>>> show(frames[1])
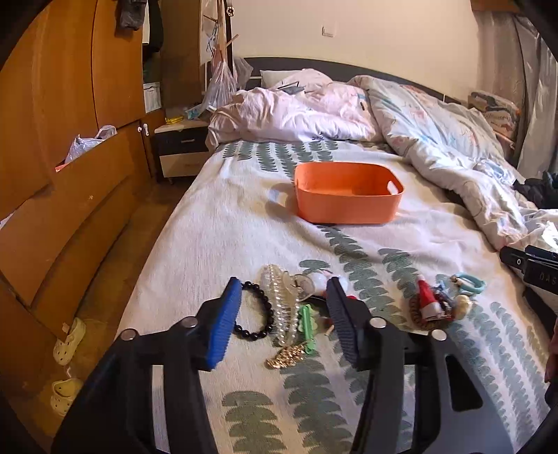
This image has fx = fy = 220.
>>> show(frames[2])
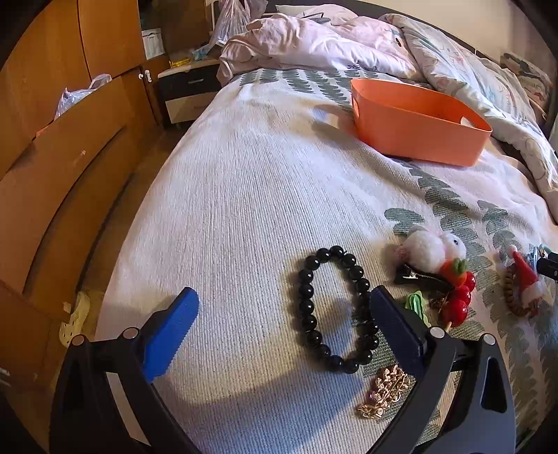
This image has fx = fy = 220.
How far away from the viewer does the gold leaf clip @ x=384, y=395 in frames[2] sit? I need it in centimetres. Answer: Approx. 8.4 cm.
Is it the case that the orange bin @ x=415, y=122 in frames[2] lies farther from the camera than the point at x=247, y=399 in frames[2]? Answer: Yes.
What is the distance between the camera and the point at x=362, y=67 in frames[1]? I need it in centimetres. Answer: Approx. 120.4 cm.
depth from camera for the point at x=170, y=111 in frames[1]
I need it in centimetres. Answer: Approx. 136.0 cm.
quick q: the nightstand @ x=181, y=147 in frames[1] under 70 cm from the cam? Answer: No.
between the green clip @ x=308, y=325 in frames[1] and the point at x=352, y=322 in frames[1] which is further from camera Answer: The green clip @ x=308, y=325 in frames[1].
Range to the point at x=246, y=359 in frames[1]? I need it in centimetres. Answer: Approx. 18.6 cm.
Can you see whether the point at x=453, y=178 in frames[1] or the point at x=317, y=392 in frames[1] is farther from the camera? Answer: The point at x=453, y=178 in frames[1].
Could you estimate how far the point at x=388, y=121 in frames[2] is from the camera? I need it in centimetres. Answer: Approx. 19.0 cm.
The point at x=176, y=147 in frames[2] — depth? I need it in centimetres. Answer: Approx. 29.1 cm.
